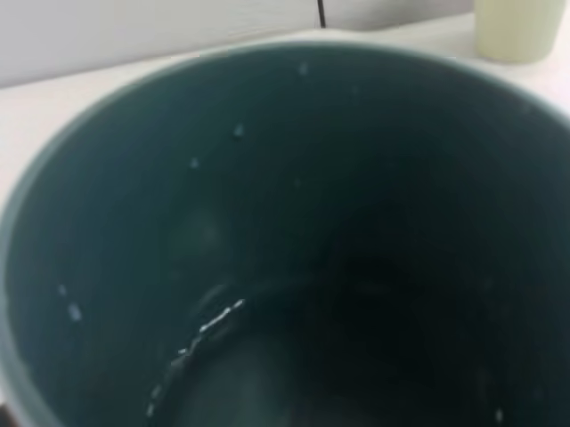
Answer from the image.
78 centimetres — is pixel x=9, y=145 closer than that to the camera? Yep
Estimate depth: pixel x=8, y=56. A rough figure will do. Say it as you would aloud. Forty-five centimetres
Now find how far pixel x=36, y=30 is from pixel x=3, y=181. A rough figure will do. Say it as you would aloud. Seventeen centimetres
Work out how much farther pixel x=36, y=30 lies from the camera than pixel x=3, y=181 does. A rough figure will do. Say it as you would aloud. Eleven centimetres
